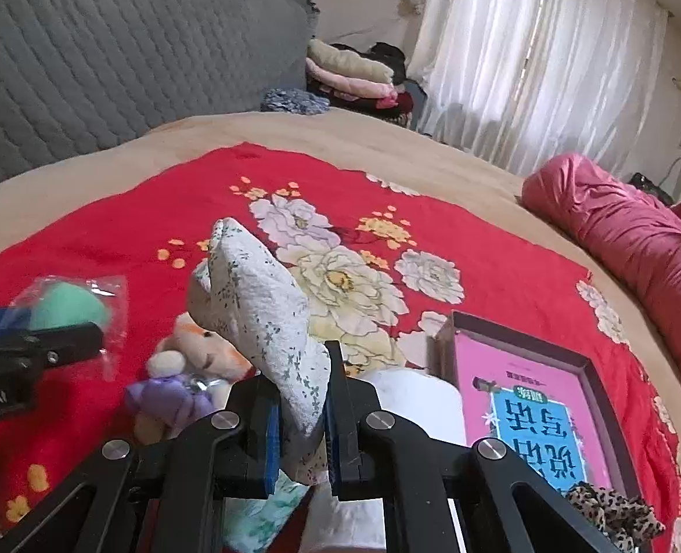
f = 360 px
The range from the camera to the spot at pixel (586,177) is 95.8 cm.
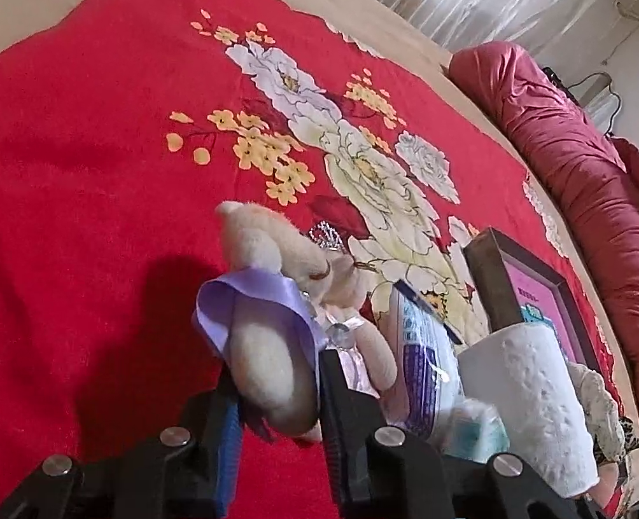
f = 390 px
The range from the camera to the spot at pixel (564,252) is 70.3 cm.
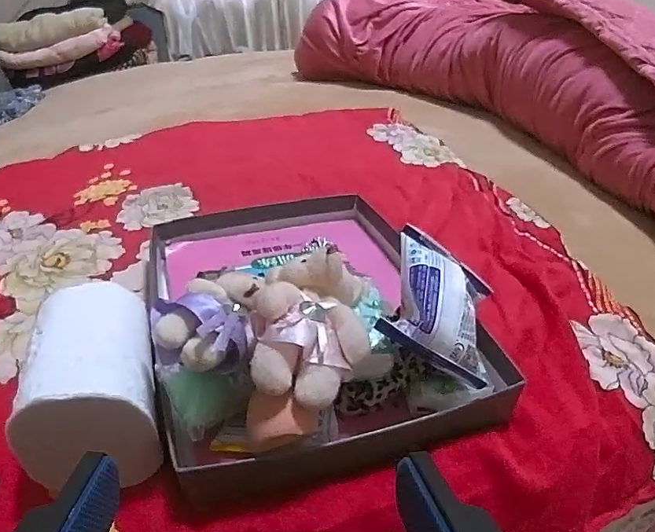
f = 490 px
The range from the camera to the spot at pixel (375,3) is 116.4 cm.
